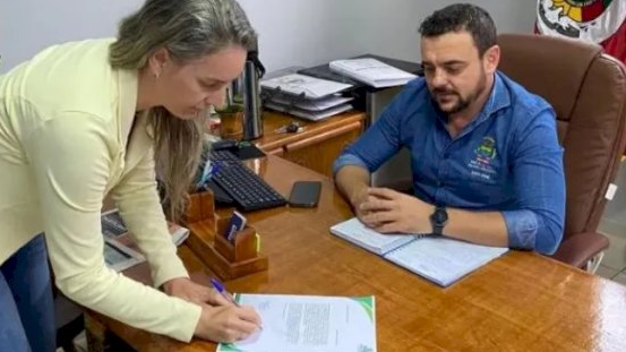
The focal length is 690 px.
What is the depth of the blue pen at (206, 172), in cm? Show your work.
Opposite edges: (209, 158), (200, 189)
True size parallel to the image plane: about 8.0 cm
Size in the image = sqrt((209 - 200)^2 + (189 - 158)^2) = 32 px
Depth = focal length * true size / size in the image = 690 * 8.0 / 32 = 172.5 cm
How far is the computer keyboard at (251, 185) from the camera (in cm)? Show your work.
Opposite edges: (214, 161), (272, 208)
True size parallel to the image plane: about 18.6 cm
Size in the image = sqrt((272 - 214)^2 + (208 - 161)^2) = 75 px
Depth = focal length * true size / size in the image = 690 * 18.6 / 75 = 171.1 cm
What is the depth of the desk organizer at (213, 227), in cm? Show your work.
Opposite edges: (190, 194), (266, 269)
True size parallel to the image plane: about 21.4 cm
Size in the image = sqrt((266 - 190)^2 + (269 - 194)^2) = 107 px
Depth = focal length * true size / size in the image = 690 * 21.4 / 107 = 138.0 cm
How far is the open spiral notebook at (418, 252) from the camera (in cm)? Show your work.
Opposite edges: (330, 227), (493, 261)
True size parallel to the image plane: about 34.9 cm
Size in the image = sqrt((493 - 330)^2 + (261 - 227)^2) = 167 px
Depth = focal length * true size / size in the image = 690 * 34.9 / 167 = 144.2 cm
